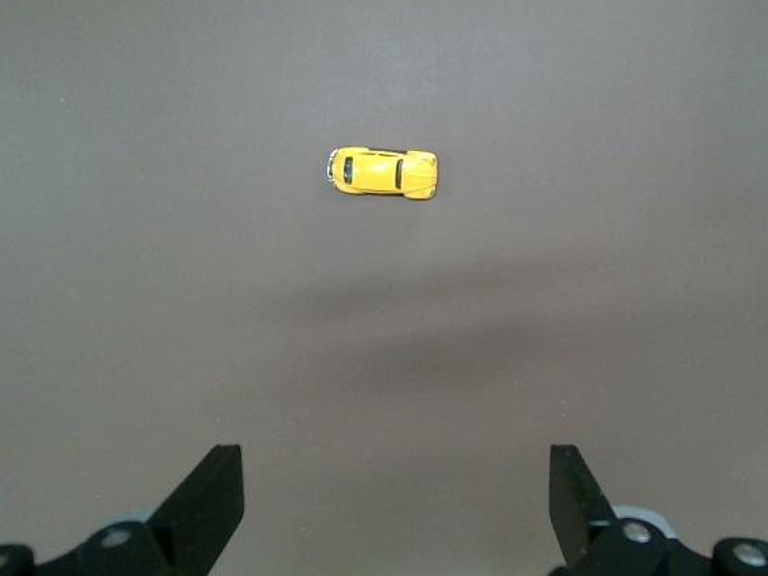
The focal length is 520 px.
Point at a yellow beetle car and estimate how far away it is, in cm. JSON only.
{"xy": [360, 170], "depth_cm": 50.5}
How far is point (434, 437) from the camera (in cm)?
59.9
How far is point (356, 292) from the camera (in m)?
0.563
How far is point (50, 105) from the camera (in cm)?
51.9
